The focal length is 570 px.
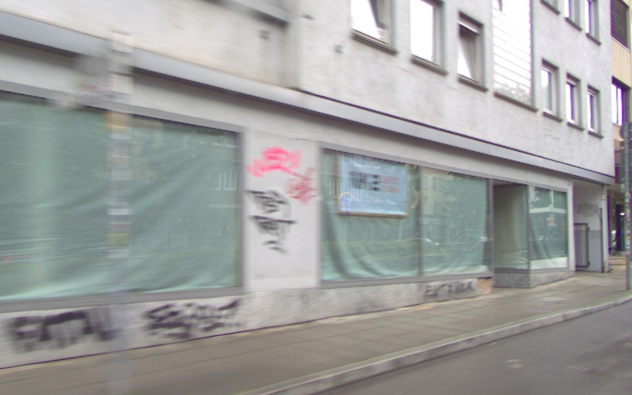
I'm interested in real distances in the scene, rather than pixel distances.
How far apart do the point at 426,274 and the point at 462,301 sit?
2.62 ft

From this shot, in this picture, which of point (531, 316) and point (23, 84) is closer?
point (23, 84)

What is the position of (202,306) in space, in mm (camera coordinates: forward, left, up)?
(6828, 1387, -1282)

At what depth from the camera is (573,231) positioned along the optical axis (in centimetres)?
1692

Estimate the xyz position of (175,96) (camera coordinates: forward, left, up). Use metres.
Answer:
(6.78, 1.70, 1.18)

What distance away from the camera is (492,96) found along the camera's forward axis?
13.2 m

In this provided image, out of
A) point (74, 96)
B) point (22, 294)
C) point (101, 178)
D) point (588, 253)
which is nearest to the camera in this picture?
point (74, 96)

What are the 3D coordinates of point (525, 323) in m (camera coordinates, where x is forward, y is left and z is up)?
(8.89, -2.98, -1.77)

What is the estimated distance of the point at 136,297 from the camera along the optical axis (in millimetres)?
6154

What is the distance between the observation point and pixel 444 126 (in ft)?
38.1

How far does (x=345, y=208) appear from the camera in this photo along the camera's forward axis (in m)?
9.35

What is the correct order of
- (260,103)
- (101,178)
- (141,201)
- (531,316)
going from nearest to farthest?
(101,178) < (141,201) < (260,103) < (531,316)

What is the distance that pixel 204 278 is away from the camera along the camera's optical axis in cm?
696

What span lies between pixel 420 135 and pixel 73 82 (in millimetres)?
6963

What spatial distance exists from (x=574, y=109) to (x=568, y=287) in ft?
19.3

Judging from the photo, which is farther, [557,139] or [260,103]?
[557,139]

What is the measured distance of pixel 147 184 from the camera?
21.3ft

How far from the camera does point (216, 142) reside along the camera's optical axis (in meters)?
7.30

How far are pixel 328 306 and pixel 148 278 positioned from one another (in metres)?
3.29

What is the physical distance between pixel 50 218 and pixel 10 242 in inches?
20.9

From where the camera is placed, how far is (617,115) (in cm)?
1999

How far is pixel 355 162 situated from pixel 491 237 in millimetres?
7042

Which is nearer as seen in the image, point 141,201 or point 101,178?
point 101,178
